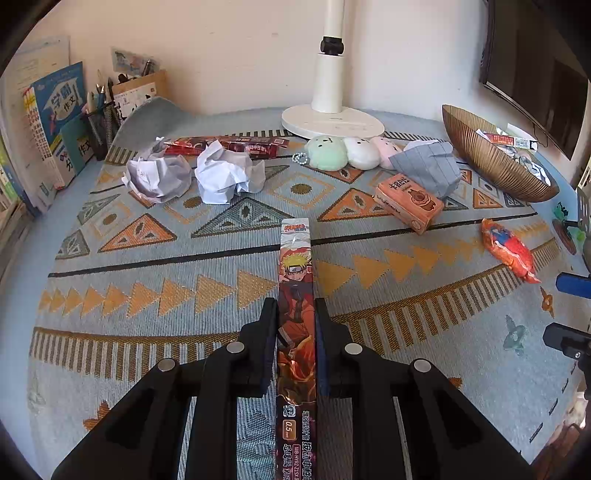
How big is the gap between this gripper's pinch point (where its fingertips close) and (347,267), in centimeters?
4.7

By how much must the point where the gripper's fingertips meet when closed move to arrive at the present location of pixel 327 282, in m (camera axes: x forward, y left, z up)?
(0.012, -0.022, 0.012)

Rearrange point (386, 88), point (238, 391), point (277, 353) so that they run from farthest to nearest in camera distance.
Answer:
point (386, 88) > point (277, 353) > point (238, 391)

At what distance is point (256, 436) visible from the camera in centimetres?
8.3

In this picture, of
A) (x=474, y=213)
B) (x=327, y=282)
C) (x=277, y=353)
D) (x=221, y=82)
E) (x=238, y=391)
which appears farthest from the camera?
(x=221, y=82)

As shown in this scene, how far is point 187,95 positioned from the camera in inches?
12.14

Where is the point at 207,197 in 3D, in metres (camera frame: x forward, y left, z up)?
(0.182, 0.074, 0.043)

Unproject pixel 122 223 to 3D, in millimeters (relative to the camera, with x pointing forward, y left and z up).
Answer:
(173, 165, 22)

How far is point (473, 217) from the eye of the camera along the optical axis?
0.195 m

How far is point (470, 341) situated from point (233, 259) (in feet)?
0.582

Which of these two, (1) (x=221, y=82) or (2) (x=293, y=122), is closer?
(2) (x=293, y=122)

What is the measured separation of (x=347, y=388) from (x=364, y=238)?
0.399ft

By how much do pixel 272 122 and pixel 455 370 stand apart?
1.220ft

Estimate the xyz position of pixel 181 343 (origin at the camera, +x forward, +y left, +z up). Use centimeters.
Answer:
(11.2, 6.4, -5.6)

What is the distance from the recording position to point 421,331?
0.392 ft

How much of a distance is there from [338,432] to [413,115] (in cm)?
56.2

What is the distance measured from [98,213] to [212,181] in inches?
6.26

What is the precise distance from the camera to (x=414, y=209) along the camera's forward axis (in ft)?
0.538

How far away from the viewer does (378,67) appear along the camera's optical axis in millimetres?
313

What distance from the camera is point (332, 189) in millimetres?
206

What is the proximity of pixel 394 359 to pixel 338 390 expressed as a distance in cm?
6.3

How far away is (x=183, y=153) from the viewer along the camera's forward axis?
246 millimetres

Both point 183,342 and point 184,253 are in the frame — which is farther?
point 184,253

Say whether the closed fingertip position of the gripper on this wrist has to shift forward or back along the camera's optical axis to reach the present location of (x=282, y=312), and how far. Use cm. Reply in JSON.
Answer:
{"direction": "back", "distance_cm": 2.1}

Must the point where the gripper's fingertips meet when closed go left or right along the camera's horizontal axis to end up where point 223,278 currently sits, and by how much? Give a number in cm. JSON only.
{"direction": "left", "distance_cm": 4.5}

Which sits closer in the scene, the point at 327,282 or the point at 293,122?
the point at 327,282

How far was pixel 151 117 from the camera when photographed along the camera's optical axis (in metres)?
0.254
